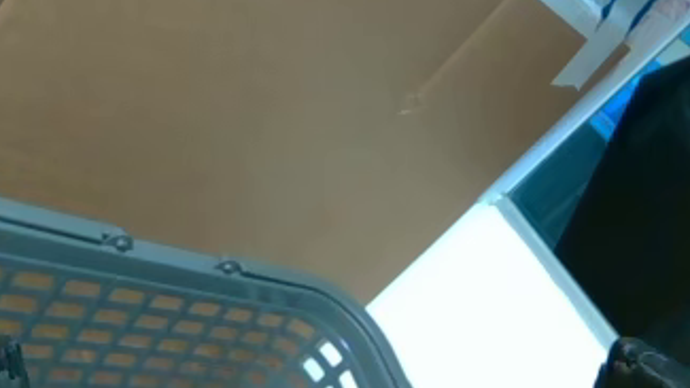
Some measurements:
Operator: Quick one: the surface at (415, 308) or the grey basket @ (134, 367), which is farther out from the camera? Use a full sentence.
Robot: Between the surface at (415, 308) and the grey basket @ (134, 367), the one that lies farther from the camera is the surface at (415, 308).
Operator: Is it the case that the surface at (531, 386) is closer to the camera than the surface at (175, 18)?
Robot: No
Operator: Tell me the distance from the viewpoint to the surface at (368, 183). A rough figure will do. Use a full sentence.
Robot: The surface at (368, 183) lies at roughly 75 centimeters from the camera.
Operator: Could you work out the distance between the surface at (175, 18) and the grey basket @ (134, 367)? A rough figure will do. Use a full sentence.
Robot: A straight line from the surface at (175, 18) to the grey basket @ (134, 367) would be 28 centimeters long.
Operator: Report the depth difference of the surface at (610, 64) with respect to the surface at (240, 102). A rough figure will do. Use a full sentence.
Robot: Along the optical axis, the surface at (610, 64) is offset behind the surface at (240, 102) by 19 centimeters.
